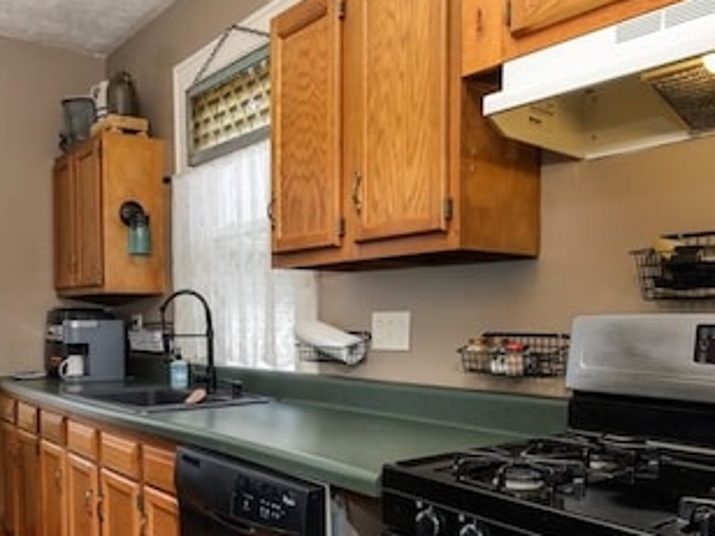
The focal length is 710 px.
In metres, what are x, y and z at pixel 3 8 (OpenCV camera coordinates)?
(-1.73, -1.25, 3.52)

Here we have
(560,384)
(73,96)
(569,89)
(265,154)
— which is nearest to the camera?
(569,89)

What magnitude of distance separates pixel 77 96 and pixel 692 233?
351cm

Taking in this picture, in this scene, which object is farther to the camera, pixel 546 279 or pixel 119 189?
pixel 119 189

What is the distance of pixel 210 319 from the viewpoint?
3009 millimetres

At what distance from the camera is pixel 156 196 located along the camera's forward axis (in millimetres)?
3536

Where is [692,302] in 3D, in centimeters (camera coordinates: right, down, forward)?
(70, 8, 155)

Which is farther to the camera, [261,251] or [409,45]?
[261,251]

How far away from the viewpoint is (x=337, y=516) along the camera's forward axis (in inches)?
57.2

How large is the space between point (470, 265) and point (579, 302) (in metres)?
0.36

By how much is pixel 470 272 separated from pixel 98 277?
2.10 meters

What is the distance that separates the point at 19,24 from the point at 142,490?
2.75 m

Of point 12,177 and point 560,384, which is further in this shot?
point 12,177

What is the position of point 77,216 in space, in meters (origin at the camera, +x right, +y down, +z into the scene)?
(-1.44, -0.25, 3.62)

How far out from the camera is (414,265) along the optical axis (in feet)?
6.95

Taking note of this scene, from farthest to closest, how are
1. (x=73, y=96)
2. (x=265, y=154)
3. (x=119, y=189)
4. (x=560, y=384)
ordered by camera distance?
(x=73, y=96) → (x=119, y=189) → (x=265, y=154) → (x=560, y=384)

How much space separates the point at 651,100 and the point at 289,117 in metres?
0.99

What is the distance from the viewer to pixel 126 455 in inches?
85.7

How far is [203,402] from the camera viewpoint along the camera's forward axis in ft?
8.35

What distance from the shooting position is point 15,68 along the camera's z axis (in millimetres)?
3882

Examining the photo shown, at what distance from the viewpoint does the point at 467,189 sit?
170 cm

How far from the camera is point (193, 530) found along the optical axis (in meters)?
1.74

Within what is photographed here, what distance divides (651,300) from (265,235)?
1574mm
